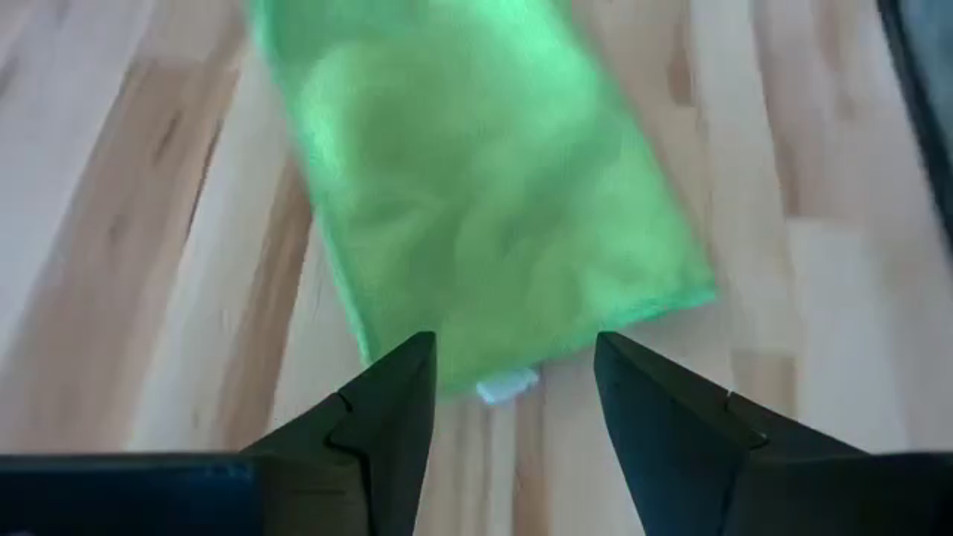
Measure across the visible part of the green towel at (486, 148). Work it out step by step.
Actual size: about 14.8 cm
Edge pixels: (318, 209), (623, 99)
Size in pixels = sqrt((623 - 318)^2 + (209 - 99)^2) = 324 px
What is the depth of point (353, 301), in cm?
17.9
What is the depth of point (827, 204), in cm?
24.4
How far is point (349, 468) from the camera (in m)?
0.05
